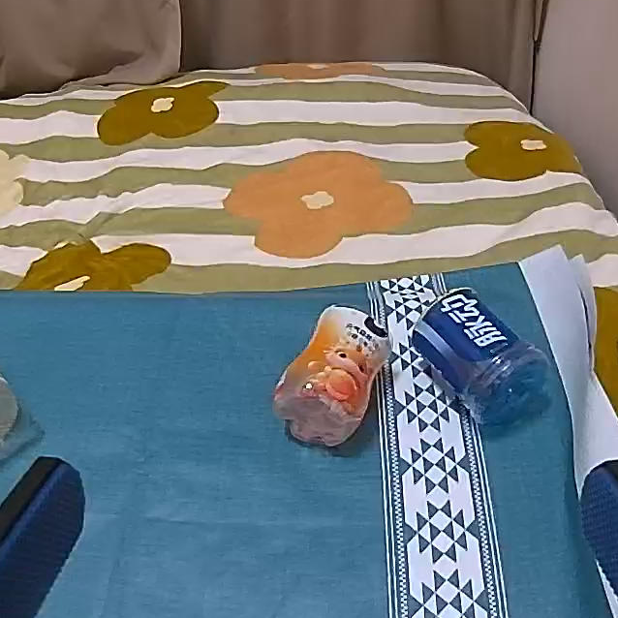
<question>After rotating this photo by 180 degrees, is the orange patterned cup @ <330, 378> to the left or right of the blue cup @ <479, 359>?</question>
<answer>Right.</answer>
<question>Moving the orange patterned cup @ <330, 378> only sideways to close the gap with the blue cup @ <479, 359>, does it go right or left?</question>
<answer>Right.</answer>
